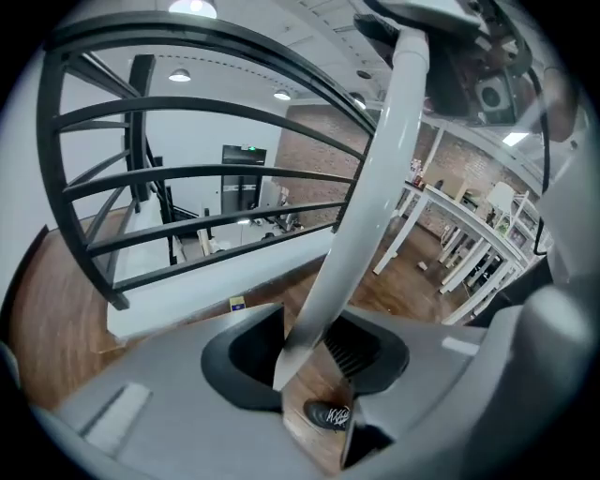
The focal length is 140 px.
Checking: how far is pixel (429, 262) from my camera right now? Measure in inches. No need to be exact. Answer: 64
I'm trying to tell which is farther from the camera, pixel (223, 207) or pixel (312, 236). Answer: pixel (223, 207)
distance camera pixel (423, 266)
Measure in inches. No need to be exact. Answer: 55
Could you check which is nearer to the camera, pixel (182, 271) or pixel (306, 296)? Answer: pixel (182, 271)
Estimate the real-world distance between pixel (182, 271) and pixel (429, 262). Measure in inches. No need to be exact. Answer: 103
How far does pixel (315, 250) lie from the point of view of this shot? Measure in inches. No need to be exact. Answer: 41
